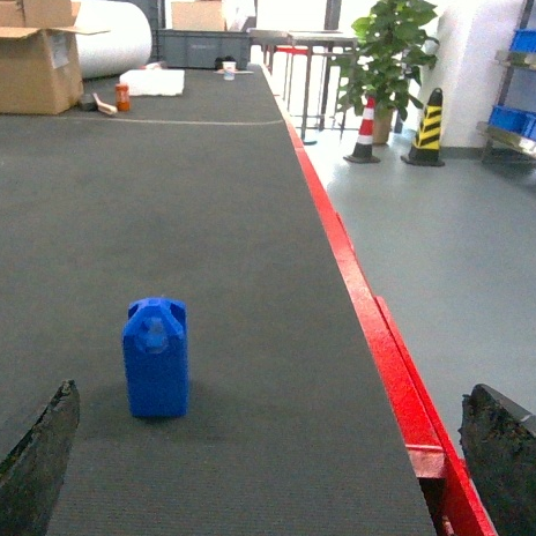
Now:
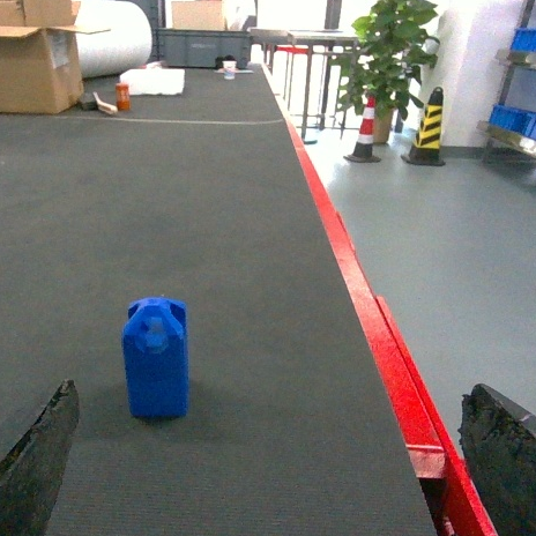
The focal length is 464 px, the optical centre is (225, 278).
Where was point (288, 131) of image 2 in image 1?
[287, 131]
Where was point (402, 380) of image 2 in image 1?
[402, 380]
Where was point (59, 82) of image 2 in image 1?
[59, 83]
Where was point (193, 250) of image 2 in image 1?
[193, 250]
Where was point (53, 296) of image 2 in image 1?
[53, 296]
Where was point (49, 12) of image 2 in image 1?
[48, 12]
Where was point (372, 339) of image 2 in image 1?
[372, 339]
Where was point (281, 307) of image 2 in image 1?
[280, 308]
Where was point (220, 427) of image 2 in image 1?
[219, 427]
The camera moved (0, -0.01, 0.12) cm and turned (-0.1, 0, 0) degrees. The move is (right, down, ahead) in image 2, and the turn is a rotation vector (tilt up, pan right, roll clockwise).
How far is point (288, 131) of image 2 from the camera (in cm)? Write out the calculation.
Same point in image 1: (287, 131)
Lens distortion: small
With the camera's turn undone = (287, 131) rotated by (0.1, 0, 0) degrees = (287, 130)
Shift in x = 287 − 288 = -1 px, too small to triangulate
Depth by eye ≈ 132.3 cm
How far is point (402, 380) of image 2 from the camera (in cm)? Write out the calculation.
Same point in image 1: (402, 380)
Lens distortion: small
With the camera's turn undone = (402, 380) rotated by (0.1, 0, 0) degrees = (402, 379)
Shift in y = 379 − 380 = -1 px, too small to triangulate
Depth by eye ≈ 41.1 cm
